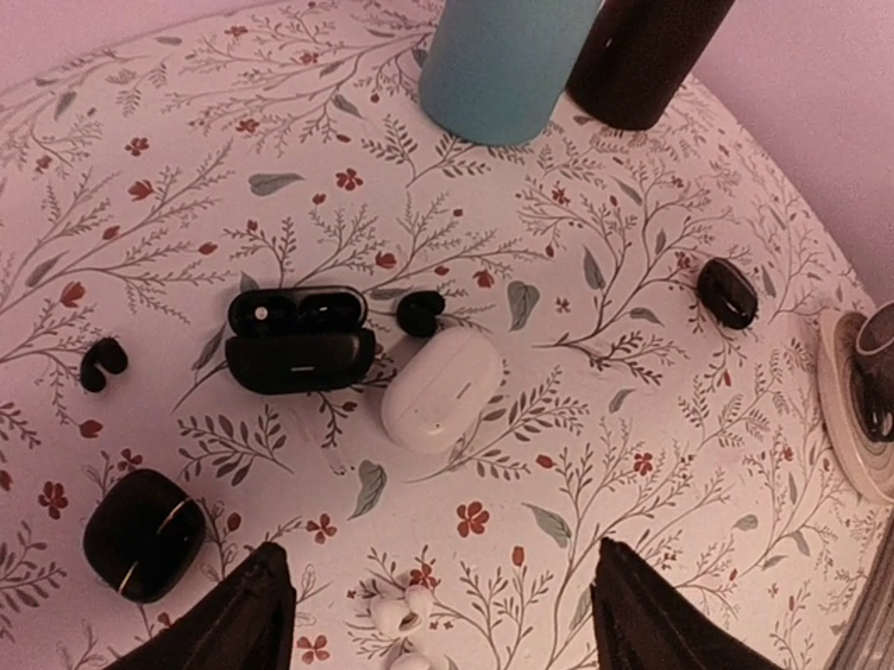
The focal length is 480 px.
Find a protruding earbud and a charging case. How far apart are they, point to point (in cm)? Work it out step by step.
Protruding earbud: pixel (421, 307), depth ≈ 24.0 cm
Charging case: pixel (439, 394), depth ≈ 20.5 cm
Difference in the image plane ≈ 4.0 cm
Depth difference = 24.0 − 20.5 = 3.5 cm
Straight-line distance = √(difference in the image plane² + depth difference²) = √(4.0² + 3.5²) = 5.3 cm
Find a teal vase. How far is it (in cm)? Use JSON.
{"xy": [500, 59], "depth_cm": 24.7}
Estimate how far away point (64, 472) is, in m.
0.164
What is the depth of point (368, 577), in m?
0.185
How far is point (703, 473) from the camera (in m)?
0.250
